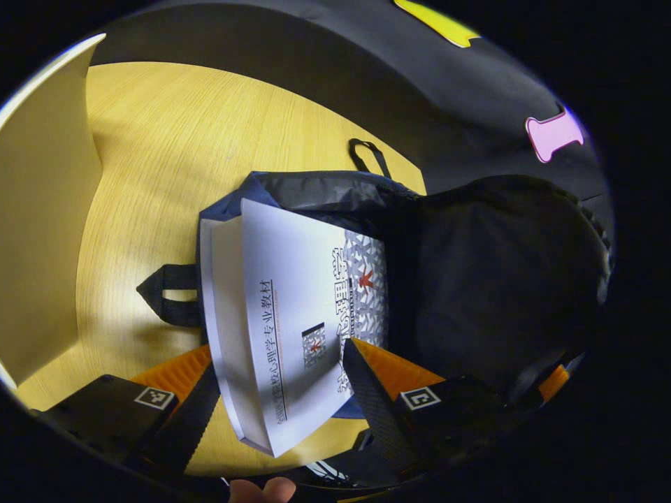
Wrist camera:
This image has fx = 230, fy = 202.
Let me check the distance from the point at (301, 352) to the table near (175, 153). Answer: ~24.6 cm.
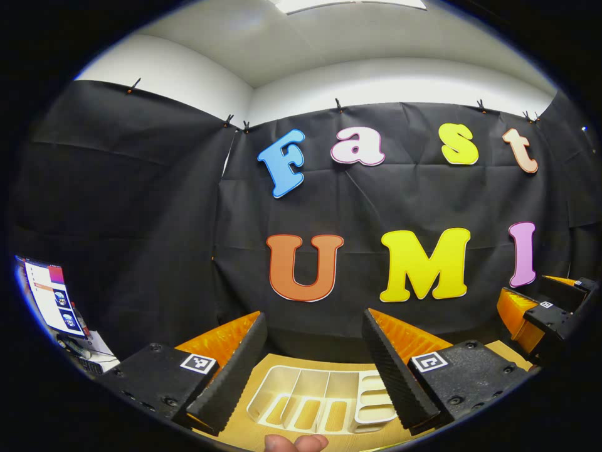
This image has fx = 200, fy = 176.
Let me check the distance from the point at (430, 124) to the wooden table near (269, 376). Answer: ~116.1 cm.
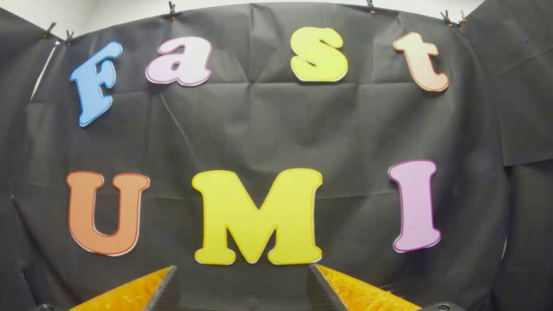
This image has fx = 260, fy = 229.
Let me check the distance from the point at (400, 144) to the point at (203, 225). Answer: ~67.1 cm.
